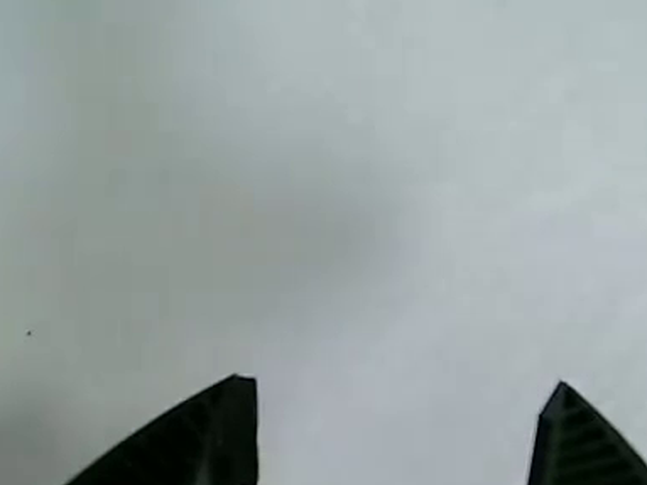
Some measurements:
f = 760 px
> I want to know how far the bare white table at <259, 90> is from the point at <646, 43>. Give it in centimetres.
10.3
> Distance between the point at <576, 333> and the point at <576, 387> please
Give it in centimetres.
1.3
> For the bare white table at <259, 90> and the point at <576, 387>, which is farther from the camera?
bare white table at <259, 90>
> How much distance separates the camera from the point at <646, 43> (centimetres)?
20.9
